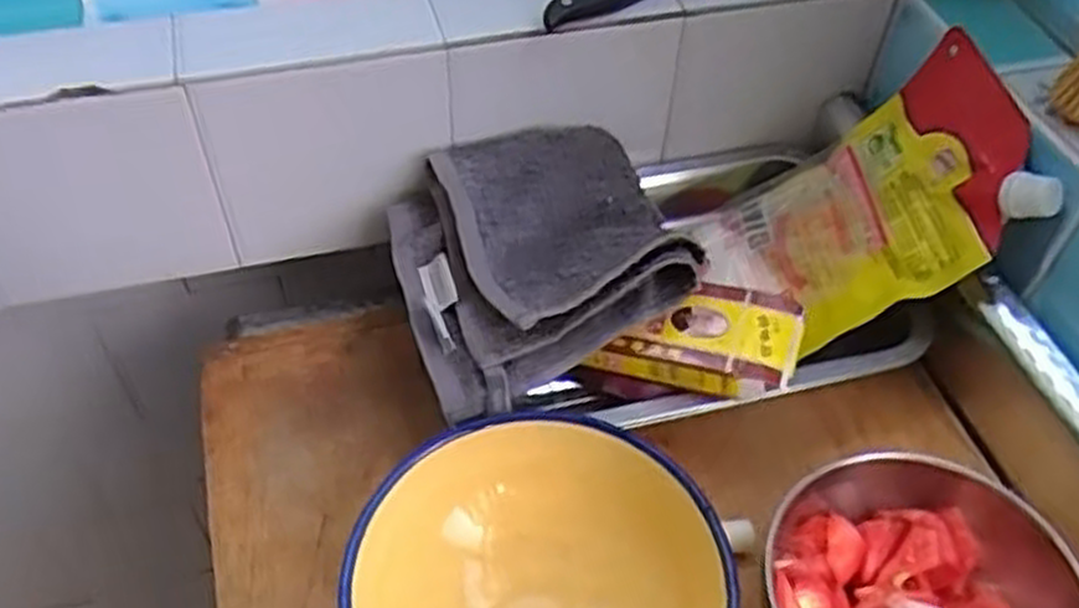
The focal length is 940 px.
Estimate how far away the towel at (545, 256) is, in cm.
55.1
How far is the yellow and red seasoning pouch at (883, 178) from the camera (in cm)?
56.7
